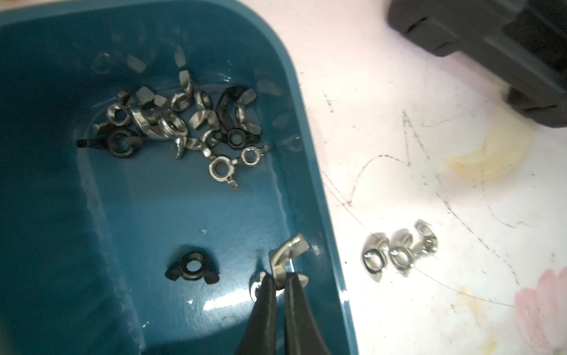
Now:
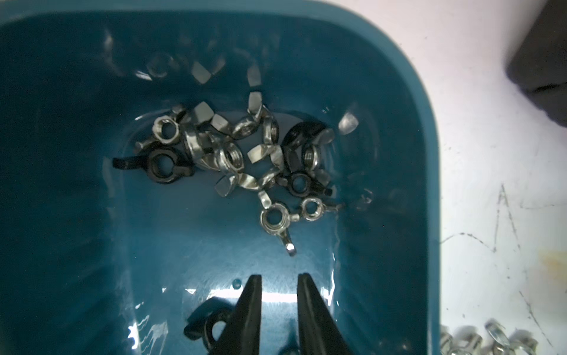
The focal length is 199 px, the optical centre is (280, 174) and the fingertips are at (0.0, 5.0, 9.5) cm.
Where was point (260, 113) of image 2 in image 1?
[190, 86]
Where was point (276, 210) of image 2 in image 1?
[221, 162]
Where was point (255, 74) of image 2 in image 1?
[180, 56]
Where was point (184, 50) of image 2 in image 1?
[118, 46]
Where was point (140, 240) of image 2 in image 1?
[115, 208]
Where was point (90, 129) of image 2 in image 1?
[54, 120]
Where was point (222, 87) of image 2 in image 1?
[157, 72]
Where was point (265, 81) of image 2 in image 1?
[189, 61]
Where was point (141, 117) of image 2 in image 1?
[95, 106]
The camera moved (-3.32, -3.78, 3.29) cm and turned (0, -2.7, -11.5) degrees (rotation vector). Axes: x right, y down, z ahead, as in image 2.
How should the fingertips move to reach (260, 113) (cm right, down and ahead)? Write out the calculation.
Same point in image 1: (190, 86)
Lens distortion: small
Without the rotation = (190, 86) rotated by (0, 2.7, 11.5) degrees = (220, 73)
Parallax in x = 220 − 260 = -40 px
Pixels from centre = 220 − 280 = -60 px
Depth = (focal length × move right − pixels from centre × move ahead) / parallax = (199 × (-3.32) − (-60) × 3.29) / (-40) = (-660.68 − (-197.4)) / (-40) = -463.28 / (-40) = 11.6 cm
Right of the camera ≈ -1.2 cm
Down from the camera ≈ -3.3 cm
Offset = (right, down, depth) − fingertips = (-1.2, -3.3, 11.6) − (0.0, 5.0, 9.5) = (-1.2, -8.3, 2.1) cm
Is that point where the fingertips would close? no
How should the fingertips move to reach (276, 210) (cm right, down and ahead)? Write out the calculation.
Same point in image 1: (221, 162)
Lens distortion: small
Without the rotation = (221, 162) rotated by (0, 2.7, 11.5) degrees = (235, 152)
Parallax in y = 152 − 210 = -58 px
Pixels from centre = 152 − 174 = -22 px
Depth = (focal length × move down − pixels from centre × move ahead) / parallax = (199 × (-3.78) − (-22) × 3.29) / (-58) = (-752.22 − (-72.38)) / (-58) = -679.84 / (-58) = 11.7 cm
Right of the camera = (x − centre x) × depth / focal length = (276 − 280) × 11.7 / 199 = -0.2 cm
Down from the camera = (y − centre y) × depth / focal length = (210 − 174) × 11.7 / 199 = 2.1 cm
Offset = (right, down, depth) − fingertips = (-0.2, 2.1, 11.7) − (0.0, 5.0, 9.5) = (-0.2, -2.9, 2.2) cm
Is that point where the fingertips would close? no
